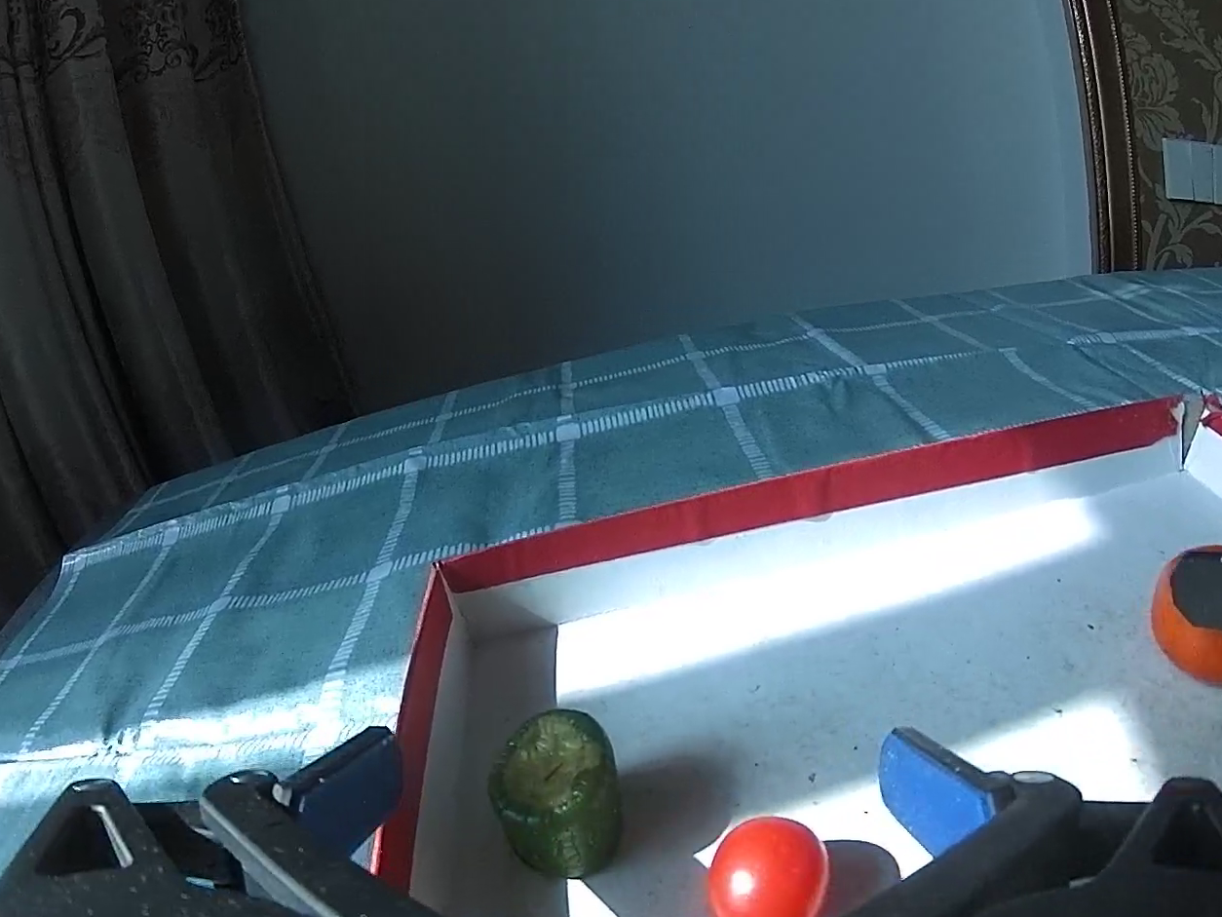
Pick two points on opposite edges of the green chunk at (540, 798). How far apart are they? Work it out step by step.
True size ≈ 3.0 cm
Edges: (492, 808), (619, 782)
Apparent size = √((619 - 492)² + (808 - 782)²) = 130 px
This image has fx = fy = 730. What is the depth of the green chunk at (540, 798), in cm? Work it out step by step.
Distance from the camera = focal length × true size / apparent size = 730 × 3.0 / 130 = 16.8 cm
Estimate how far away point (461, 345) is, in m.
1.160
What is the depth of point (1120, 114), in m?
0.687
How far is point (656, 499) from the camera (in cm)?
33.0
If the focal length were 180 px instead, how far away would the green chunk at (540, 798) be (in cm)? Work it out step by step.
Distance from the camera = focal length × true size / apparent size = 180 × 3.0 / 130 = 4.2 cm
